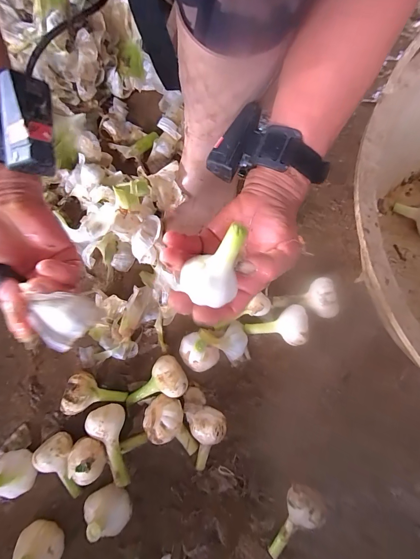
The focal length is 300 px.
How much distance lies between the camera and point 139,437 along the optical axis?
1.120 ft

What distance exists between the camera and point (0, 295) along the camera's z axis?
0.216 metres

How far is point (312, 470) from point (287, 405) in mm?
73

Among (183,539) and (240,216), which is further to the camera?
(183,539)

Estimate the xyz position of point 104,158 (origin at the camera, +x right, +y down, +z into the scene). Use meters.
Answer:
(-0.158, -0.181, 0.444)

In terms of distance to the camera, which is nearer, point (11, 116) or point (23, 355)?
point (11, 116)

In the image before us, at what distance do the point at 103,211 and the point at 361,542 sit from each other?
0.476 metres

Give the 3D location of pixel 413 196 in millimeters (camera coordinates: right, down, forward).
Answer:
(318, -130, 462)

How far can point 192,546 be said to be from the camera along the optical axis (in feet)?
1.038

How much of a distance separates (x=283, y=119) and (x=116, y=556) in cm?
46.6

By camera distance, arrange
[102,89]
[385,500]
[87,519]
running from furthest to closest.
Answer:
[102,89], [385,500], [87,519]

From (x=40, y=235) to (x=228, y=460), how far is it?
311 mm

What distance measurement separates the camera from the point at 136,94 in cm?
50.2

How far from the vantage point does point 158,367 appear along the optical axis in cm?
34.0

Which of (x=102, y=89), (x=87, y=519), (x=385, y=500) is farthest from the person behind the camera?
(x=102, y=89)

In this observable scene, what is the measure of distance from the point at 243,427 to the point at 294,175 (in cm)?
28.7

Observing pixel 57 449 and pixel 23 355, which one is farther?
pixel 23 355

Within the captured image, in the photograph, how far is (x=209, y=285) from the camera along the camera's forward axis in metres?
0.220

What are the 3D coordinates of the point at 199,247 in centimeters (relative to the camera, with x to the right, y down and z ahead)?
(-1.0, -2.9, 27.2)

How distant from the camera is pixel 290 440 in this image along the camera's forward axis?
1.162ft

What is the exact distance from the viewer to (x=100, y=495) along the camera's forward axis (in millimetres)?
313

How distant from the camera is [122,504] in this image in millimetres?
309

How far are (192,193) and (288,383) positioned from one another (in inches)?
10.71
